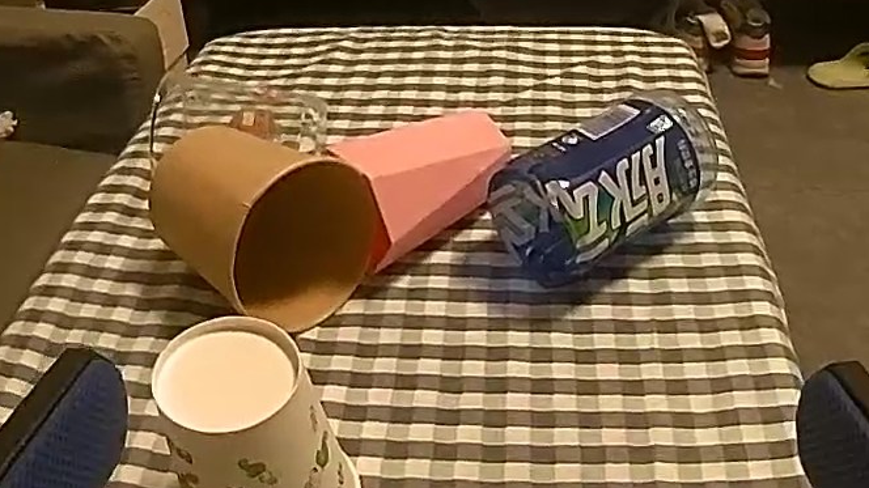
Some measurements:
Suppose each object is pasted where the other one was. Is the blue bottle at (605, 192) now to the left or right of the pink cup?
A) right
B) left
B) left
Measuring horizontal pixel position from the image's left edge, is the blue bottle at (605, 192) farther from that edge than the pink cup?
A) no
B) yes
B) yes
